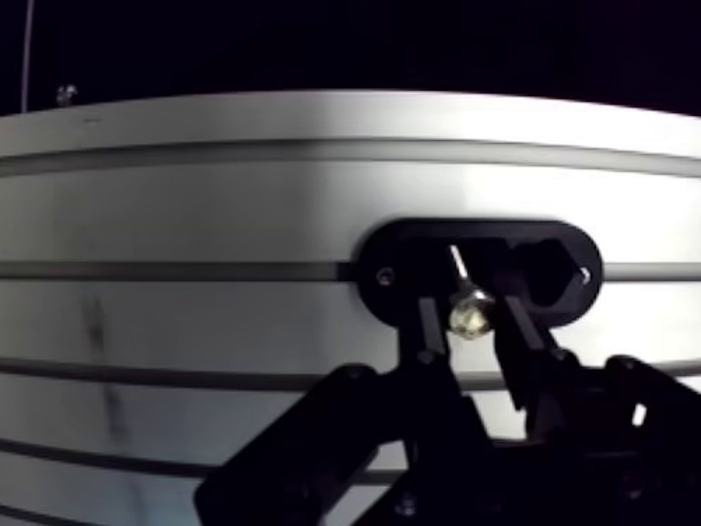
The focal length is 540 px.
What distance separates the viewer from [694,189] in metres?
0.211

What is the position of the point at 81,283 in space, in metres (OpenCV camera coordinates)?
(-0.123, 0.009, 0.224)

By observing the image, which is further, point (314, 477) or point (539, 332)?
point (539, 332)

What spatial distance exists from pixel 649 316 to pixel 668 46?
0.419 ft

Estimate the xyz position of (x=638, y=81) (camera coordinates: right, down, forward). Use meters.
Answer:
(0.127, -0.081, 0.204)

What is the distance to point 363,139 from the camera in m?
0.213

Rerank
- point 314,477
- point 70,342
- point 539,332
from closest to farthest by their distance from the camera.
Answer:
point 314,477 → point 539,332 → point 70,342

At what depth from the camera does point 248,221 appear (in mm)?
218

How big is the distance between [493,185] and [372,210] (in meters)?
0.050

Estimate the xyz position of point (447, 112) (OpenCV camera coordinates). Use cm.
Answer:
(3.8, -6.1, 20.8)

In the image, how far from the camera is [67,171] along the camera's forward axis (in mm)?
215

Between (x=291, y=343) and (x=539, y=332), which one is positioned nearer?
(x=539, y=332)

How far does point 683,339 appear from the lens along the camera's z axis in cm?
22.5

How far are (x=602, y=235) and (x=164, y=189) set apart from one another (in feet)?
0.621

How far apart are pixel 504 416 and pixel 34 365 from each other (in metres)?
0.235

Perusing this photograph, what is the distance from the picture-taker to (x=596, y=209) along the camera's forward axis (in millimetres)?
214

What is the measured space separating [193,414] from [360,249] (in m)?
0.109

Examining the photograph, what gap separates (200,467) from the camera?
9.61 inches

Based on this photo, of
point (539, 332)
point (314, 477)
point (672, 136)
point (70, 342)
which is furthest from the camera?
point (70, 342)

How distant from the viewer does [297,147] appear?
21.7 centimetres

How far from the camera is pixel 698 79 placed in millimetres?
203

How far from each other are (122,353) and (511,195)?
0.186m

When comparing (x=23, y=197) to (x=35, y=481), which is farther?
(x=35, y=481)
